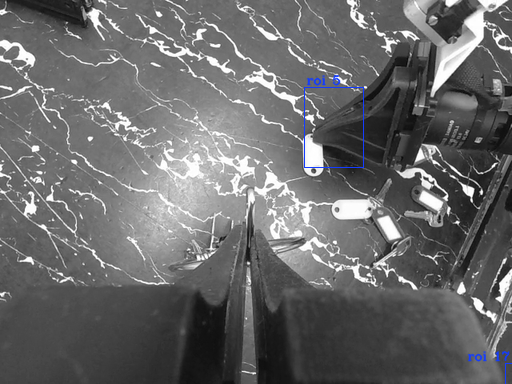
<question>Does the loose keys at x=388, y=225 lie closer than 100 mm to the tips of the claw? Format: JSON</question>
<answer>{"answer": false}</answer>
